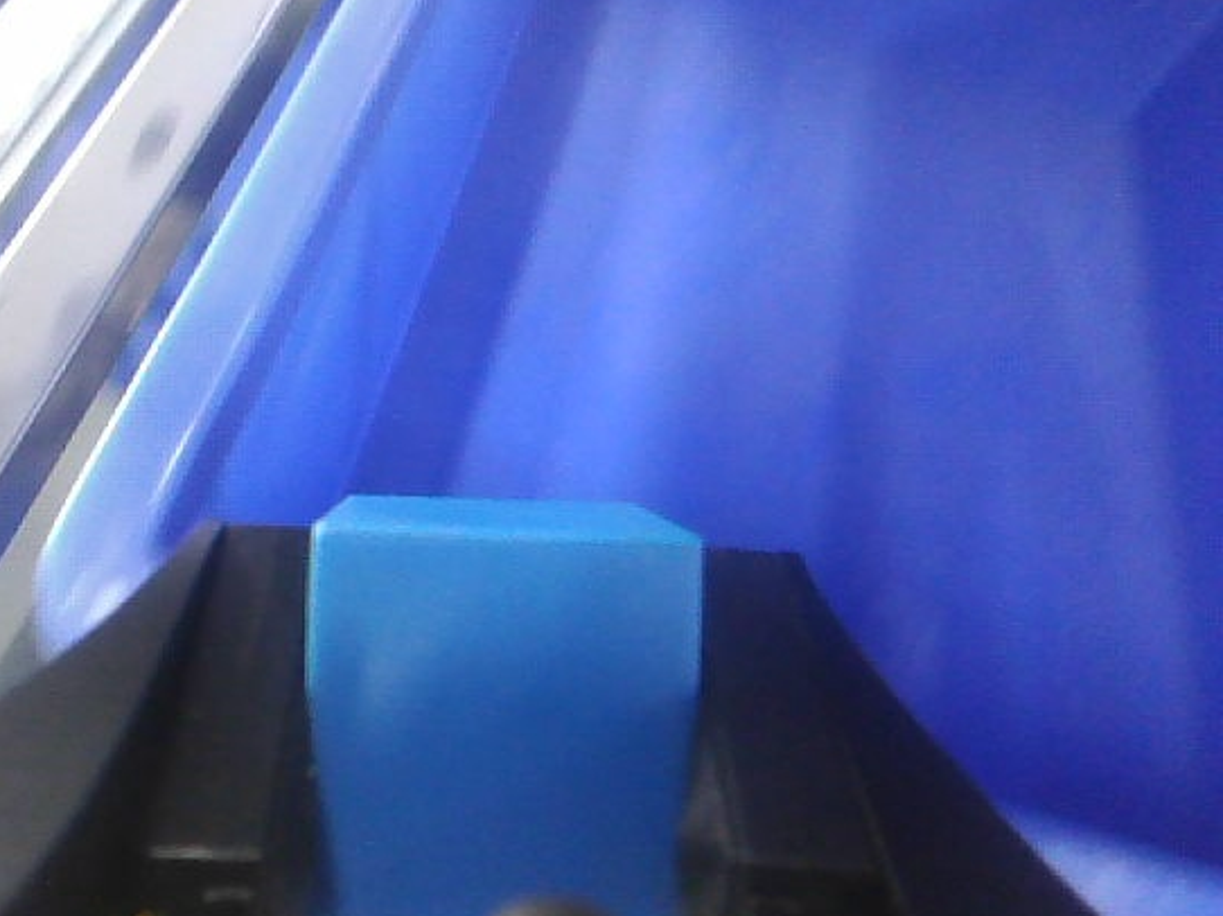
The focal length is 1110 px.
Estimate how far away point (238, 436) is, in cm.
22.1
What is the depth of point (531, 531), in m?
0.095
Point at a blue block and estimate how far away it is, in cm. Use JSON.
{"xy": [504, 668], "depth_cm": 9.4}
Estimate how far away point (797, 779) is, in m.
0.082
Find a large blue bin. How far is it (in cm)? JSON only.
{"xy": [779, 217], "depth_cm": 49.8}
